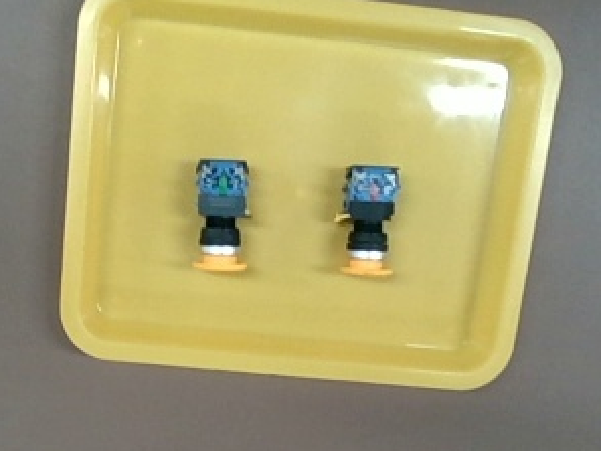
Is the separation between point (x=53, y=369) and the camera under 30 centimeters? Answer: No
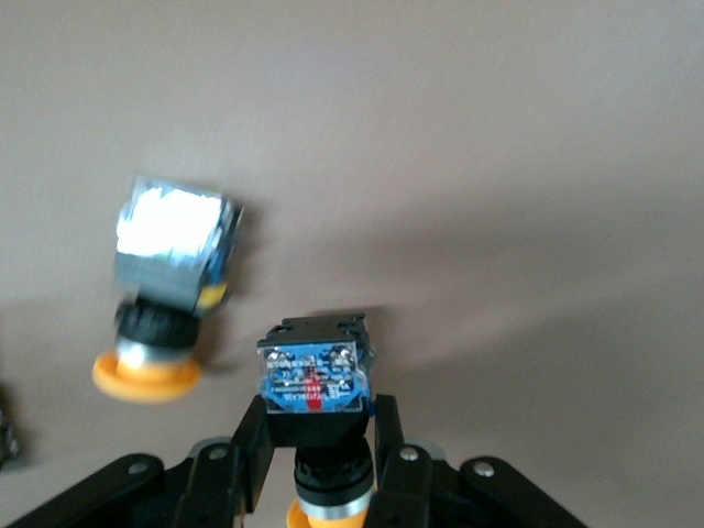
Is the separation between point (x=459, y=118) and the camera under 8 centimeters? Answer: No
